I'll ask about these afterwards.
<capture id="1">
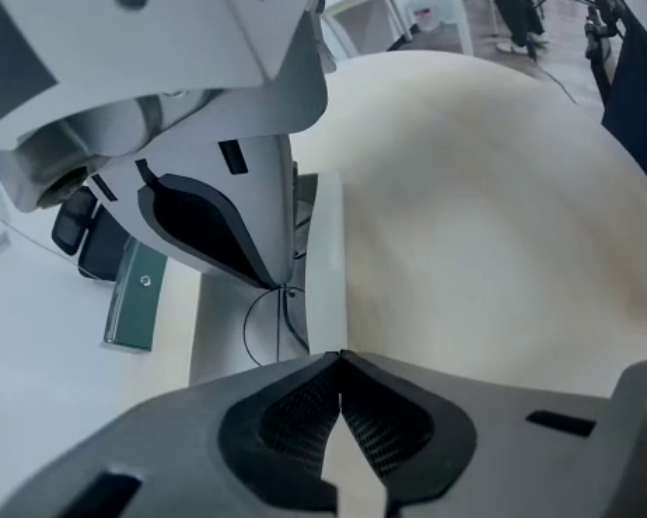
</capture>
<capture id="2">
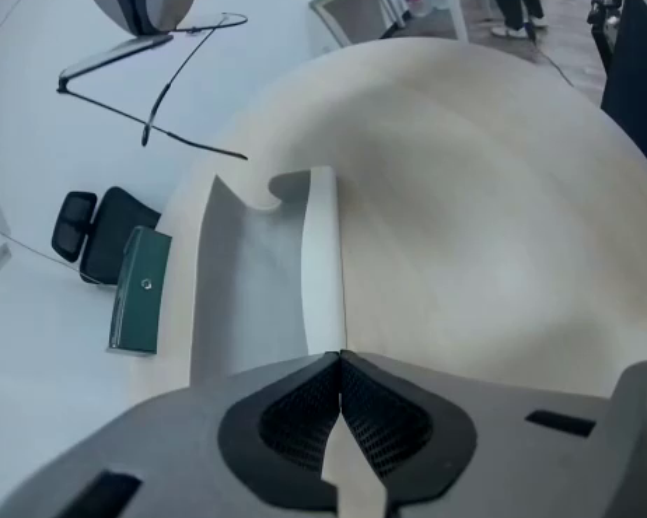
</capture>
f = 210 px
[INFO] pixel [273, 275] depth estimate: 7 inches
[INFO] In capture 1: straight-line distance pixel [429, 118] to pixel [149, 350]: 20 inches
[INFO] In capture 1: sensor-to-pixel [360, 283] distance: 5 inches
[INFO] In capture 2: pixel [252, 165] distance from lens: 11 inches
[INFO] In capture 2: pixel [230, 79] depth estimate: 35 inches
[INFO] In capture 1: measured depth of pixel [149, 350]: 12 inches
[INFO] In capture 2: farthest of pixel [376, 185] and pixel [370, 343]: pixel [376, 185]
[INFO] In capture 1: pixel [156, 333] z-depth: 12 inches
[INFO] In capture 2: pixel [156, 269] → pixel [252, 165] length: 11 inches
